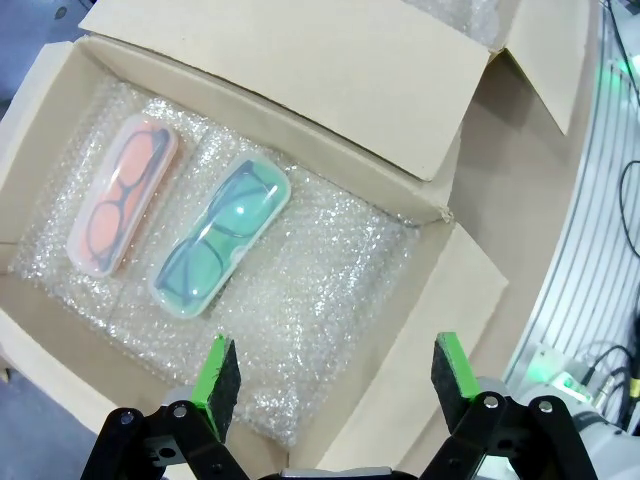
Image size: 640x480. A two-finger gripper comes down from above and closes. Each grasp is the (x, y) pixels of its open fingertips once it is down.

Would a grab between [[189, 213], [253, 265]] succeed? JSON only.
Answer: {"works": true}

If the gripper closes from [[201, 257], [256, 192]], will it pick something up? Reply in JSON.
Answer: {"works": false, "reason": "too_narrow"}

